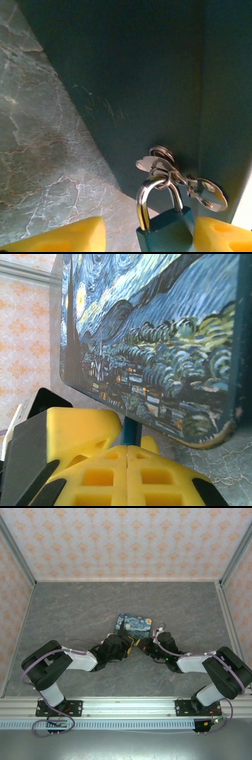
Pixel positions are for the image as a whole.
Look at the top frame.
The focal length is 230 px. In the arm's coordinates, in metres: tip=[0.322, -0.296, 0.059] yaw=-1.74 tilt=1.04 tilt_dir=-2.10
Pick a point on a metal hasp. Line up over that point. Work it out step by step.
Metal hasp: pixel (205, 193)
Spot straight below the gripper: (149, 227)
Offset right in the picture: about 0.018 m
Offset up in the picture: about 0.012 m
Picture right, in the arm's axes = (cos(yaw), sin(yaw)) = (cos(-1.74), sin(-1.74)) = (-0.168, -0.986)
Picture up, in the arm's axes = (-sin(yaw), cos(yaw)) = (0.986, -0.168)
Move = offset right * picture right + offset up * picture up = 0.018 * (-0.168, -0.986) + 0.012 * (0.986, -0.168) = (0.009, -0.020) m
Target = tip + move = (0.322, -0.296) + (0.009, -0.020) = (0.331, -0.316) m
Length of the move = sqrt(0.009^2 + (-0.020)^2) = 0.022 m
Already lined up (within 0.02 m)? 0.022 >= 0.02, so no
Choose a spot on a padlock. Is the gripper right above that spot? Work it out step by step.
Padlock: pixel (168, 248)
Spot straight below the gripper: (149, 227)
Offset right in the picture: about -0.003 m
Offset up in the picture: about -0.001 m
Picture right, in the arm's axes = (cos(yaw), sin(yaw)) = (cos(-1.74), sin(-1.74)) = (-0.168, -0.986)
Picture up, in the arm's axes = (-sin(yaw), cos(yaw)) = (0.986, -0.168)
Move = offset right * picture right + offset up * picture up = -0.003 * (-0.168, -0.986) + (-0.001) * (0.986, -0.168) = (0.000, 0.003) m
Target = tip + move = (0.322, -0.296) + (0.000, 0.003) = (0.322, -0.293) m
Length of the move = sqrt(0.000^2 + 0.003^2) = 0.003 m
Lined up (within 0.02 m)? 0.003 < 0.02, so yes
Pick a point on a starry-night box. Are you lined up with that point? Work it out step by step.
Starry-night box: pixel (138, 77)
Spot straight below the gripper: (149, 227)
Offset right in the picture: about 0.014 m, ignoring height (the point only appears left of the landing spot because of the viewpoint)
Offset up in the picture: about 0.057 m
Picture right, in the arm's axes = (cos(yaw), sin(yaw)) = (cos(-1.74), sin(-1.74)) = (-0.168, -0.986)
Picture up, in the arm's axes = (-sin(yaw), cos(yaw)) = (0.986, -0.168)
Move = offset right * picture right + offset up * picture up = 0.014 * (-0.168, -0.986) + 0.057 * (0.986, -0.168) = (0.054, -0.023) m
Target = tip + move = (0.322, -0.296) + (0.054, -0.023) = (0.376, -0.319) m
Length of the move = sqrt(0.054^2 + (-0.023)^2) = 0.059 m
Lined up (within 0.02 m)? 0.059 >= 0.02, so no
